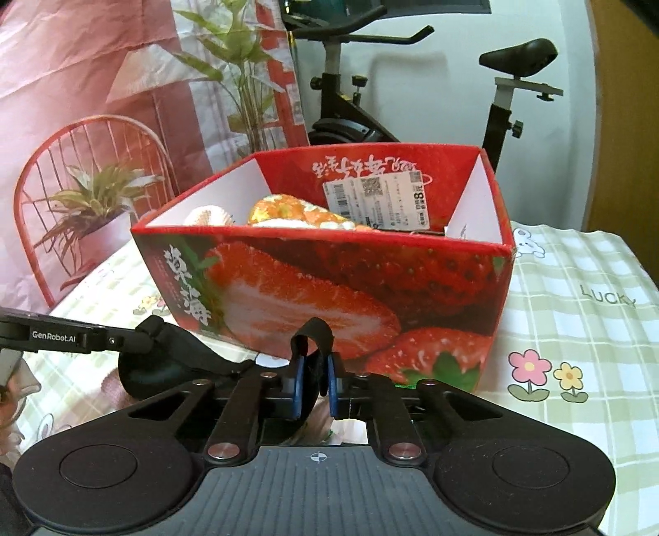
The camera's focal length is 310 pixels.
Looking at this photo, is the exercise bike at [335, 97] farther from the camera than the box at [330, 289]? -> Yes
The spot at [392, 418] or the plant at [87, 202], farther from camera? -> The plant at [87, 202]
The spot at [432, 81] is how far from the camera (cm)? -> 92.7 centimetres
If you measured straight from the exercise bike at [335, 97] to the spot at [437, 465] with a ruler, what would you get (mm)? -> 1129 millimetres
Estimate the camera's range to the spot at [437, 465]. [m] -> 0.049 metres
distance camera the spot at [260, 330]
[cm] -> 25.0 centimetres
